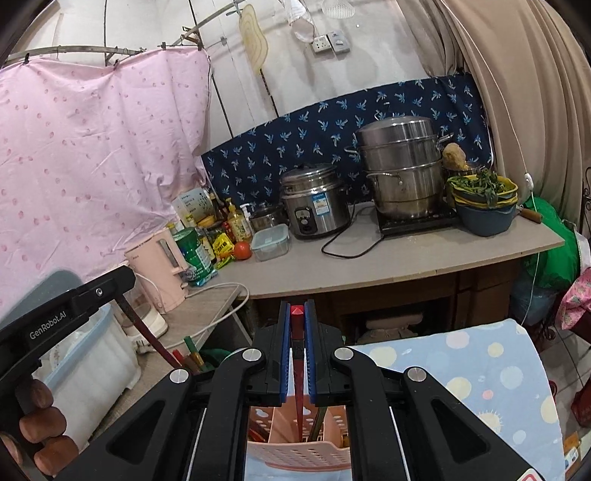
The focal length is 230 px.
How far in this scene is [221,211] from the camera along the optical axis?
3.692ft

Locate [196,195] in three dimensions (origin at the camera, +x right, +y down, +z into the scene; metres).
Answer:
(-0.526, -0.244, 1.161)

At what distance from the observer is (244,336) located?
75.8 cm

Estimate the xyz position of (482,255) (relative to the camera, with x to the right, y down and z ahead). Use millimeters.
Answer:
(500, 33, 482)

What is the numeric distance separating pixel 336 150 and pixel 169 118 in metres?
0.813

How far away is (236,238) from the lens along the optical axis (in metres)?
1.076

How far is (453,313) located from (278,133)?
1080 mm

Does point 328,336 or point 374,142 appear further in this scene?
point 374,142

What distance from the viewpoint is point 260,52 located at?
2.467ft

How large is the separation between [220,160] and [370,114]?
796 millimetres

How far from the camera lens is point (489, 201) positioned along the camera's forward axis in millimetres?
463

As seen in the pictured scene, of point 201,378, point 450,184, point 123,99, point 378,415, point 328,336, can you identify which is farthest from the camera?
point 123,99

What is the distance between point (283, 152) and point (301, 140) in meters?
0.107

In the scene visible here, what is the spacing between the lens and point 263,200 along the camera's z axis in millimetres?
1252

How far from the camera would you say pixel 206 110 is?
1.135 m

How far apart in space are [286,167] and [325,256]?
56.0cm

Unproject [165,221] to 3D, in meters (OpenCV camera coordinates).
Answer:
(-0.589, -0.091, 0.953)

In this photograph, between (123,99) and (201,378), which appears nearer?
(201,378)

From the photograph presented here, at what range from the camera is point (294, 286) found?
661 millimetres

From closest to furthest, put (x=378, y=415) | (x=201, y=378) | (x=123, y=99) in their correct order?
(x=378, y=415), (x=201, y=378), (x=123, y=99)

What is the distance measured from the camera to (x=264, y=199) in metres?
1.245

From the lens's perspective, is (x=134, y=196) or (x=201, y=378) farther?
(x=134, y=196)

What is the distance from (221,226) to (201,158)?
0.456 metres
